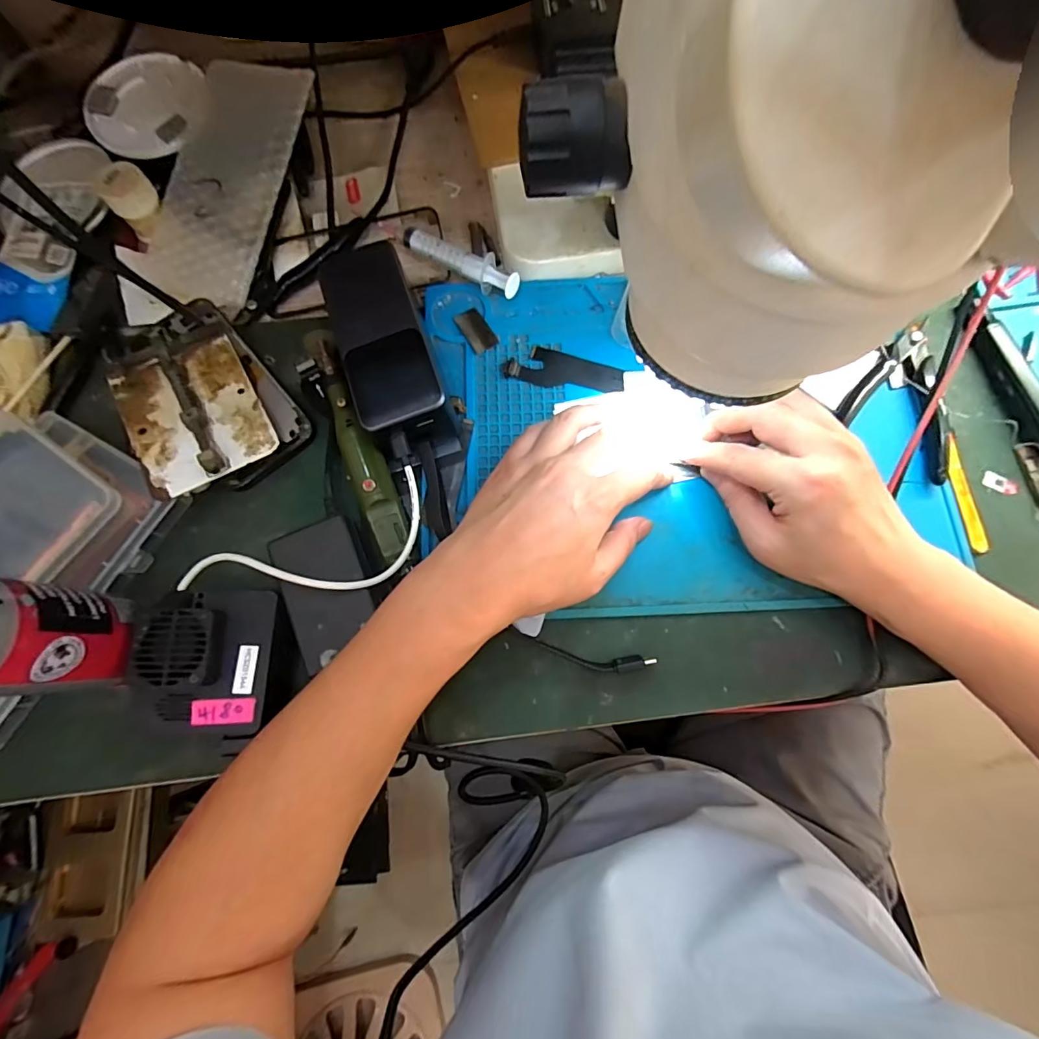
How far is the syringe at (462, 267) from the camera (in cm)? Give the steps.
Opposite edges: (404, 233), (519, 289)
Actual size ≈ 9.5 cm
Size in pixels = √((519 − 404)² + (289 − 233)²) = 128 px
Focal length ≈ 480 px
Depth = focal length × actual size ÷ size in pixels = 480 × 9.5 ÷ 128 = 35.6 cm
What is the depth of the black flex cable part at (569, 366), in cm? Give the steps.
Opposite edges: (505, 361), (623, 388)
Actual size ≈ 8.6 cm
Size in pixels = √((623 − 505)² + (388 − 361)²) = 121 px
Depth = focal length × actual size ÷ size in pixels = 480 × 8.6 ÷ 121 = 34.1 cm
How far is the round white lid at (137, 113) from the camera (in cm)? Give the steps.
Opposite edges: (82, 106), (205, 106)
Actual size ≈ 9.5 cm
Size in pixels = 205 − 82 = 123 px
Depth = focal length × actual size ÷ size in pixels = 480 × 9.5 ÷ 123 = 37.1 cm
